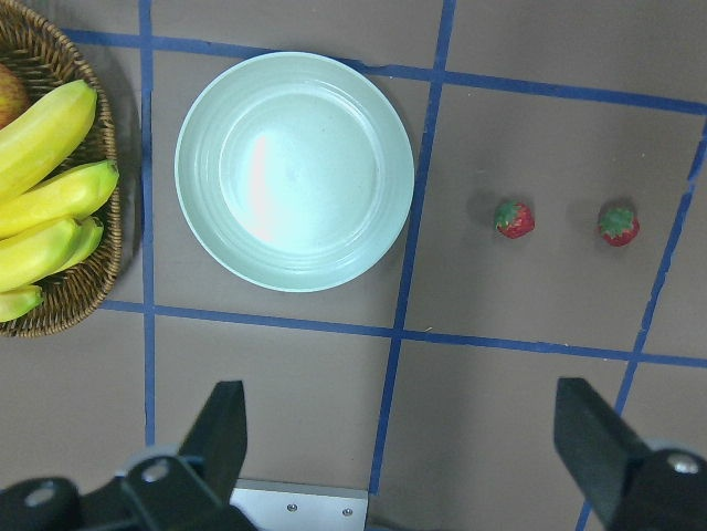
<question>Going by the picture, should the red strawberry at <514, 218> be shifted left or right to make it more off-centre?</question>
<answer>Right.</answer>
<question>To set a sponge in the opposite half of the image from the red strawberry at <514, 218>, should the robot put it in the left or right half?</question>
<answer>Left.</answer>
